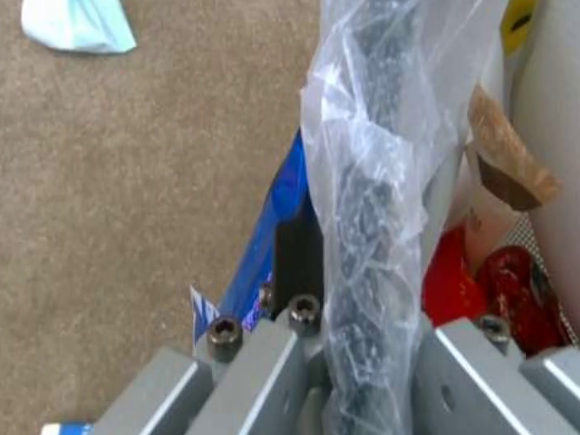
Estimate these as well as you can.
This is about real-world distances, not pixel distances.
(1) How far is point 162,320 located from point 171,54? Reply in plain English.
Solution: distance from point 162,320 to point 171,54 is roughly 26.2 centimetres
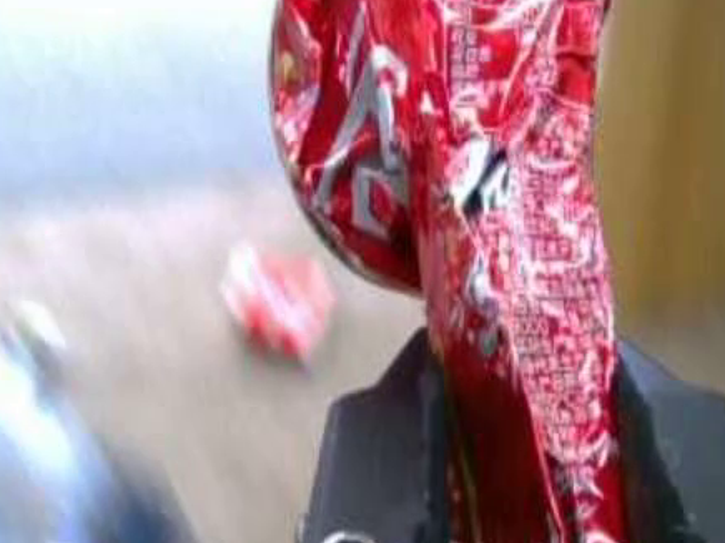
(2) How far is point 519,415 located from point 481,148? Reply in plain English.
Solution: distance from point 519,415 to point 481,148 is roughly 2.9 centimetres
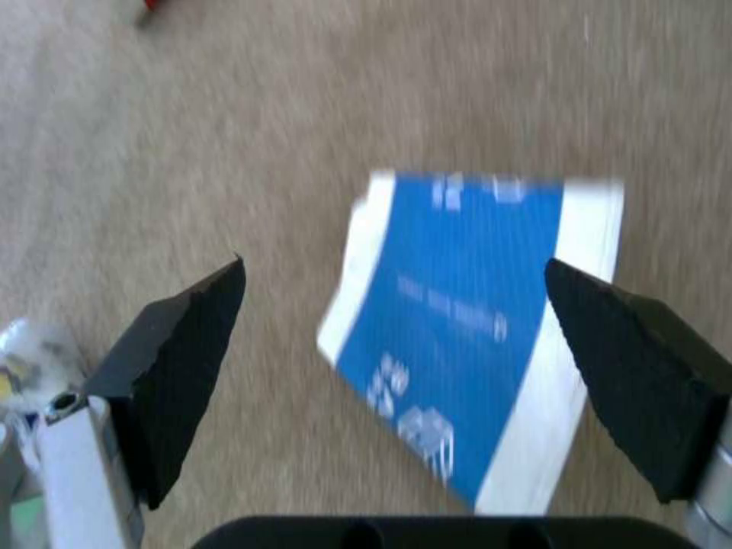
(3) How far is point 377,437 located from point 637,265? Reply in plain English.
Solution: distance from point 377,437 to point 637,265 is roughly 21.2 centimetres
